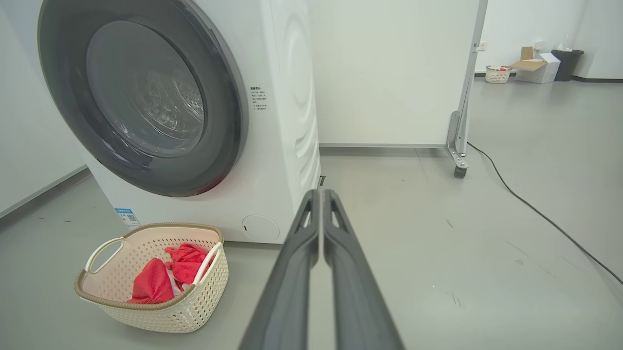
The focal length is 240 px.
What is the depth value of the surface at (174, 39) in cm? 41 centimeters
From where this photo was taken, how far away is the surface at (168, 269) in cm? 62 centimeters
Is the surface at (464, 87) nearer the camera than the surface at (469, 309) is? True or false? false
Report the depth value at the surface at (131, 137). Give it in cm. 56 centimeters
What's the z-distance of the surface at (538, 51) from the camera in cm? 253 centimeters
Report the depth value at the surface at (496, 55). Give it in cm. 265 centimeters
